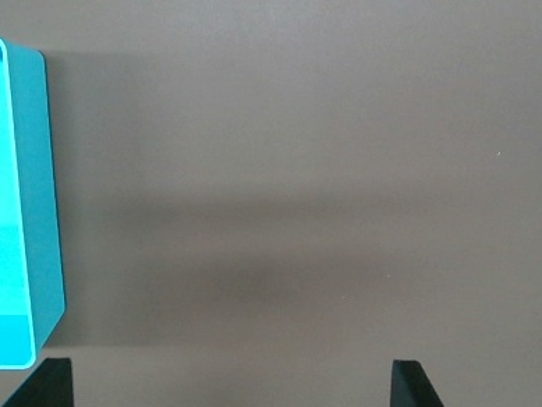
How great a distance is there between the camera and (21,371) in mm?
652

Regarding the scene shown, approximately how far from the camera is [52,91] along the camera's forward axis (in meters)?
0.568

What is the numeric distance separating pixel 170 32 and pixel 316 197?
0.235m

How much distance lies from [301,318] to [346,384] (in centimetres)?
10.0

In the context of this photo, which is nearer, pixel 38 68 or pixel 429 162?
pixel 38 68

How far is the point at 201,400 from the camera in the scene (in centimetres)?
66.0

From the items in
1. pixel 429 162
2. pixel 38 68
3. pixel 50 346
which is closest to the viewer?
pixel 38 68

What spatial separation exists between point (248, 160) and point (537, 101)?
0.316 metres

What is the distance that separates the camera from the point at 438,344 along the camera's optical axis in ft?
2.107

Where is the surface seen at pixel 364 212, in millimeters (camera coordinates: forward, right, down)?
(602, 103, 9)

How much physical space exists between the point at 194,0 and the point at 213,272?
11.70 inches

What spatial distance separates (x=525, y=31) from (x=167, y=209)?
428 mm

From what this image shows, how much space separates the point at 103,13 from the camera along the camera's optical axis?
54.8 centimetres

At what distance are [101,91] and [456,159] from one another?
390mm

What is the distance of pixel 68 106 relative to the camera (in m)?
0.572

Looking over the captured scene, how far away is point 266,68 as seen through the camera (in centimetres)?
56.3

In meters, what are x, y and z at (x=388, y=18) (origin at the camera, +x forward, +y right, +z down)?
(0.550, 0.122, -0.192)

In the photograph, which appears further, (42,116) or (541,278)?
(541,278)

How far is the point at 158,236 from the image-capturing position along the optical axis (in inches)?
23.98

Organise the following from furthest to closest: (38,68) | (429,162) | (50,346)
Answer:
(50,346), (429,162), (38,68)

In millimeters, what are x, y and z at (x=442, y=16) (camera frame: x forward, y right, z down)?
(549, 178, -195)

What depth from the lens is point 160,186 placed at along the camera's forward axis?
0.594 meters
